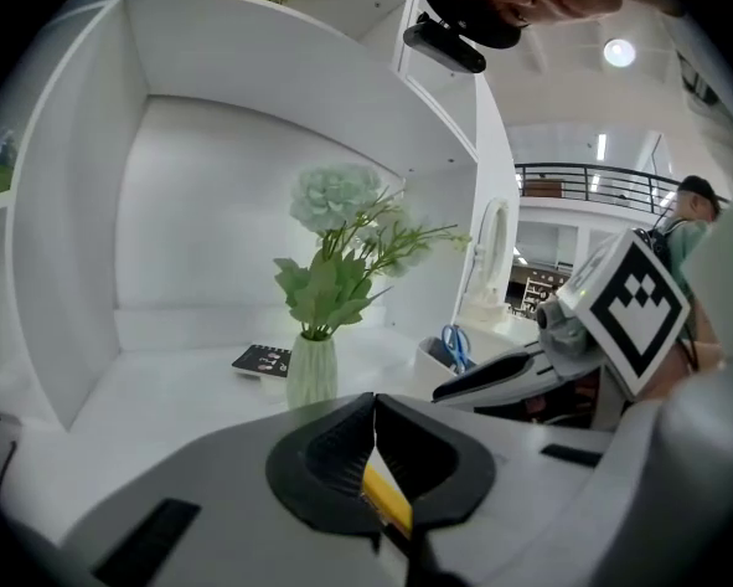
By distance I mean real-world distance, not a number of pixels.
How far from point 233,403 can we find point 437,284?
19.09 inches

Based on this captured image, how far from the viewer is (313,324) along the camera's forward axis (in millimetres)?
164

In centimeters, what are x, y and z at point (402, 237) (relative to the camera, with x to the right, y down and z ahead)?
(3.2, -5.0, 16.1)

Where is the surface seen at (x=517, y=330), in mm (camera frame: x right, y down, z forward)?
(880, 210, 895)

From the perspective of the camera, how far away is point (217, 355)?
30.0cm

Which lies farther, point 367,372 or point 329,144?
point 329,144

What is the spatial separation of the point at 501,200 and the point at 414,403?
61.21 inches

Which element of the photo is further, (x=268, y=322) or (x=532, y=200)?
(x=532, y=200)

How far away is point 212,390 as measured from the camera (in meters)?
0.215

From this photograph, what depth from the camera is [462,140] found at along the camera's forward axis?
1.033 ft

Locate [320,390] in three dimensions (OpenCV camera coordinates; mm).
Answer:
(-46, 95, 169)

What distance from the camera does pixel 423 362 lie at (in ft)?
0.930

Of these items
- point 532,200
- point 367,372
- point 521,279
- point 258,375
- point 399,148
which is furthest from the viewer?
point 521,279

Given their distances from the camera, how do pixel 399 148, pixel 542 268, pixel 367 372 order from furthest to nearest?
pixel 542 268 > pixel 399 148 > pixel 367 372

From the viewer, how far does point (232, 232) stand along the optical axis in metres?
0.330

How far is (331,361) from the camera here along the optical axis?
0.178 metres

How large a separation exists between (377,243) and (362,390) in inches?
9.50

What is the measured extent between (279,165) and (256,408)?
460 millimetres

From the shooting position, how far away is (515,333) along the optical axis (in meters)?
0.833

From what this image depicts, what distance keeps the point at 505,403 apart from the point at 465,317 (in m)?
1.042

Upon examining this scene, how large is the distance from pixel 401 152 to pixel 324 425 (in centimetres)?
54.9

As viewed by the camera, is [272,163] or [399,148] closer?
[272,163]

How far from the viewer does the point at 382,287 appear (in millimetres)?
611
